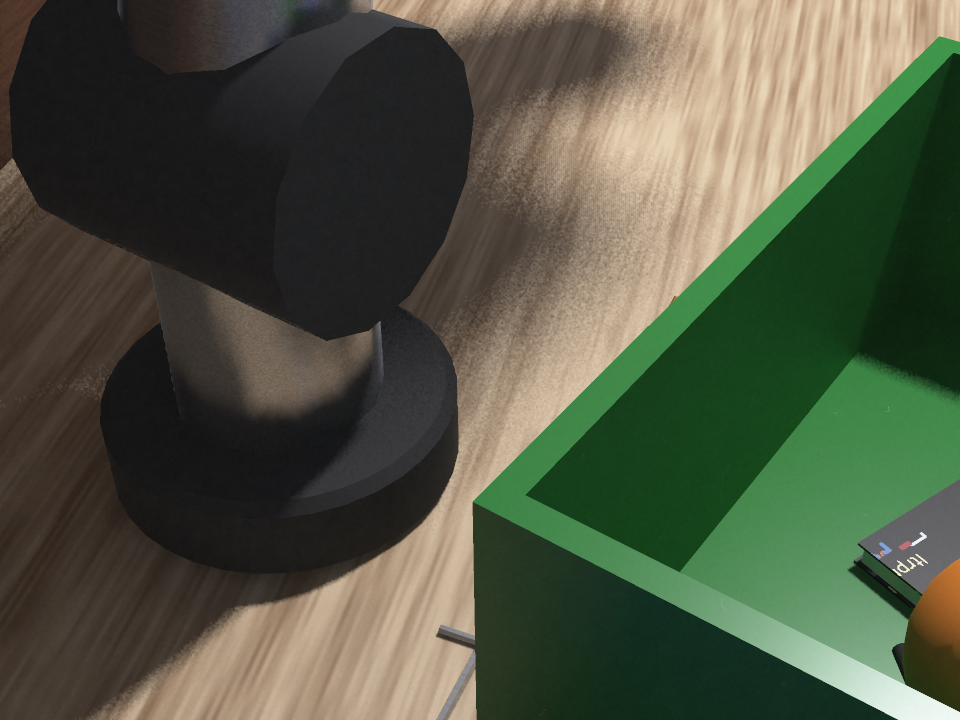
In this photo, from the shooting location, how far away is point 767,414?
0.511 m

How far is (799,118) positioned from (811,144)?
2.5 centimetres

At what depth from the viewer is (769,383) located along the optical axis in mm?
498

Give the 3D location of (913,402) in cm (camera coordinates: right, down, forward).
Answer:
(16.9, 1.7, 56.0)

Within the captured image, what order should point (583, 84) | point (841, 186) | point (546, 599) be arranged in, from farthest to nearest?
point (583, 84) > point (841, 186) > point (546, 599)

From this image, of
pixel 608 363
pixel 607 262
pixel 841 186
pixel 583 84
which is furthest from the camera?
pixel 583 84

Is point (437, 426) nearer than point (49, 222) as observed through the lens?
Yes

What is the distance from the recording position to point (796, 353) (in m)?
0.512

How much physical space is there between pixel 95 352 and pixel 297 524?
160mm

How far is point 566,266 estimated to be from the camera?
63.6 centimetres

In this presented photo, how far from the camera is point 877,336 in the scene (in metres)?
0.592

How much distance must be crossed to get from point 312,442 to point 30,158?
0.132 m

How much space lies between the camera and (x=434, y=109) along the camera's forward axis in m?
0.444

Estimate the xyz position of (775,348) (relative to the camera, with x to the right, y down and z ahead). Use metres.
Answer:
(0.100, -0.004, 0.489)

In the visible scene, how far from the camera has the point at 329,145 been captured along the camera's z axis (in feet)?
1.327

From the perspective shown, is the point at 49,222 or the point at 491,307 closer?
the point at 491,307

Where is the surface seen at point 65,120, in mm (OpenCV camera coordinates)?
(-124, -72, 430)

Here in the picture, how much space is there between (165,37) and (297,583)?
0.631 feet

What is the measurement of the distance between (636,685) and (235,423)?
0.188m

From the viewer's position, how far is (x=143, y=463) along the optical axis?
1.615ft

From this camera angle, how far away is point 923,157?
555mm

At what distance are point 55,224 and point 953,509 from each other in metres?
0.412
